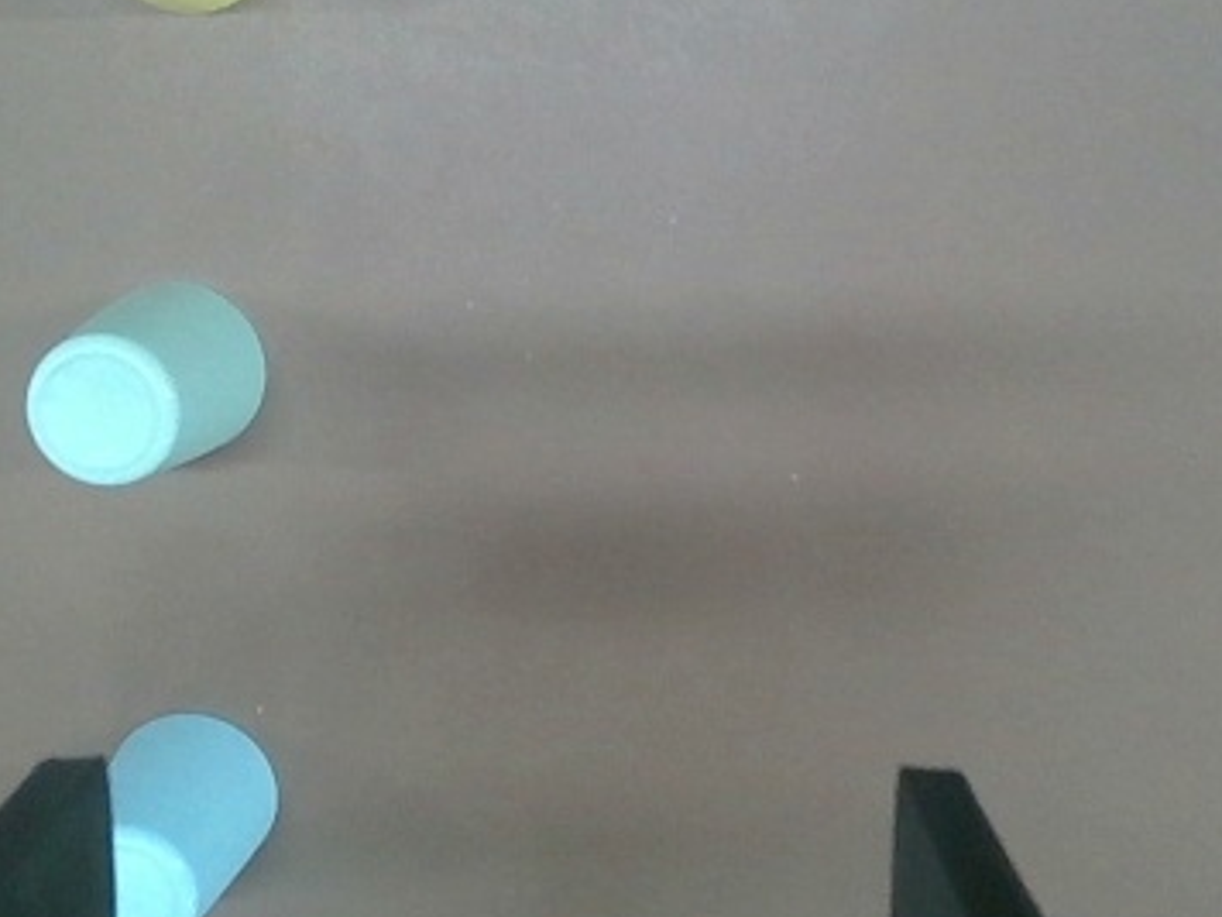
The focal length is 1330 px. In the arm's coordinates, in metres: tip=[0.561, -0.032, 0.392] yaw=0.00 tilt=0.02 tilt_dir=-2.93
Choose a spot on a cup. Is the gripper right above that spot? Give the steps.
Cup: pixel (190, 774)
Going straight down, the gripper lands at: (592, 342)
Gap right in the picture: about -0.169 m
Gap up in the picture: about -0.176 m
Picture right, in the arm's axes = (cos(yaw), sin(yaw)) = (cos(0.00), sin(0.00)) = (1.000, 0.000)
Picture up, in the arm's axes = (-sin(yaw), cos(yaw)) = (0.000, 1.000)
Move = gap right * picture right + gap up * picture up = -0.169 * (1.000, 0.000) + (-0.176) * (0.000, 1.000) = (-0.169, -0.176) m
Target = tip + move = (0.561, -0.032) + (-0.169, -0.176) = (0.392, -0.208) m
Distance to move = sqrt((-0.169)^2 + (-0.176)^2) = 0.244 m
Lined up (within 0.02 m)? 0.244 >= 0.02, so no
